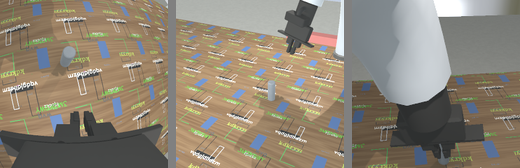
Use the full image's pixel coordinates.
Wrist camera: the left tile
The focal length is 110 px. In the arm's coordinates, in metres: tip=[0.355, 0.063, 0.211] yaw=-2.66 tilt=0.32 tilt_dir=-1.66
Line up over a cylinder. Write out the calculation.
Cylinder: pixel (67, 56)
Spot straight below the gripper: (66, 105)
Error right in the picture ~ -0.006 m
Error up in the picture ~ 0.091 m
Picture right, in the arm's axes = (cos(yaw), sin(yaw)) = (cos(-2.66), sin(-2.66)) = (-0.886, -0.463)
Picture up, in the arm's axes = (-sin(yaw), cos(yaw)) = (0.463, -0.886)
Move = error right * picture right + error up * picture up = -0.006 * (-0.886, -0.463) + 0.091 * (0.463, -0.886) = (0.047, -0.078) m
New position = tip + move = (0.355, 0.063) + (0.047, -0.078) = (0.402, -0.015) m
Length of the move = sqrt(0.047**2 + (-0.078)**2) = 0.091 m
Already lined up (within 0.02 m)? 0.091 >= 0.02, so no
